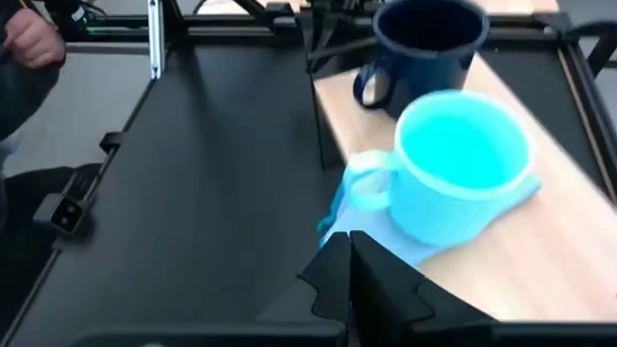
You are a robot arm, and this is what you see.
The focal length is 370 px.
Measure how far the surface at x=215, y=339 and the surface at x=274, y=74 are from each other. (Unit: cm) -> 67
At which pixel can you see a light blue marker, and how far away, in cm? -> Not in frame
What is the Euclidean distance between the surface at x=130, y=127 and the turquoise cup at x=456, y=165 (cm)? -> 55
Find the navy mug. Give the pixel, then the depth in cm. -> x=428, y=30, 37 centimeters
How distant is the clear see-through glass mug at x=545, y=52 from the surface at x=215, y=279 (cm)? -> Not in this picture
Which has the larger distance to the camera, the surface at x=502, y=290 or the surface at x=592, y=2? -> surface at x=592, y=2
